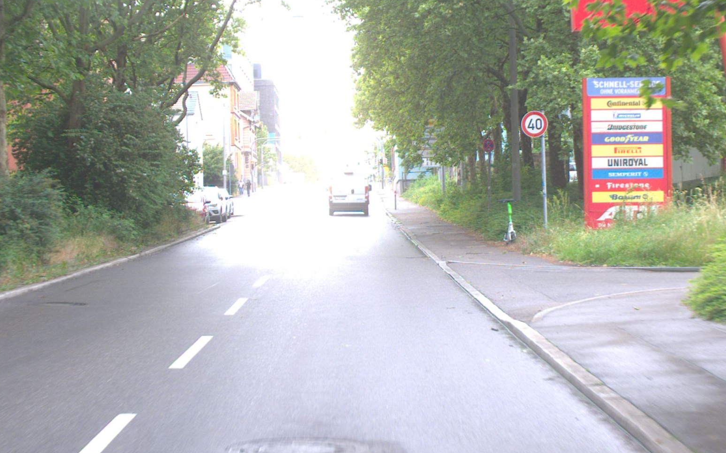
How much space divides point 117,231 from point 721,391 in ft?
84.0

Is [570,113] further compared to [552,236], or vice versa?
[570,113]

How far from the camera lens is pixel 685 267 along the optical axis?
93.0ft

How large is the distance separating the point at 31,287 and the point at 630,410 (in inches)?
571

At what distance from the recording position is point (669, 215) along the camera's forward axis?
3339 centimetres

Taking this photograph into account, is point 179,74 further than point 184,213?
Yes

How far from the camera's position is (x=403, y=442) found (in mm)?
10004

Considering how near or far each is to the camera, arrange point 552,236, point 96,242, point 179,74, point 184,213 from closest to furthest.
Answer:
point 96,242 → point 552,236 → point 184,213 → point 179,74

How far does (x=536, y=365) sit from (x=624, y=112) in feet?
73.8

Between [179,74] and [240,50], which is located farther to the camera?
[240,50]

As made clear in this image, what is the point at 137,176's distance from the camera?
1513 inches

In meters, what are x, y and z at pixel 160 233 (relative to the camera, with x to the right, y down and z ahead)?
(-5.14, 0.17, 40.93)

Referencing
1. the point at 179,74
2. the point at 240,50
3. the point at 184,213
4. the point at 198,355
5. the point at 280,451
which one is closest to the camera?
the point at 280,451

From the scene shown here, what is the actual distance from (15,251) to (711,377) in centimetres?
1588

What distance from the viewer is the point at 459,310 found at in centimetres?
2053

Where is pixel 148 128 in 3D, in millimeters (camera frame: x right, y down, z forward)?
(-5238, -2371, 39112)

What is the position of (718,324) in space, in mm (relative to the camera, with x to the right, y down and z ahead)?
(3639, 995, 16425)

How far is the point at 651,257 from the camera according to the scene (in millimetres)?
29374

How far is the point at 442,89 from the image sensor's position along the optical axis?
164 feet

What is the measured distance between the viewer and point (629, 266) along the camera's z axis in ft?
95.8

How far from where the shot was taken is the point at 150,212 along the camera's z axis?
39.6 meters

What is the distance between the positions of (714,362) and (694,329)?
283 centimetres

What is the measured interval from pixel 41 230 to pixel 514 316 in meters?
11.3
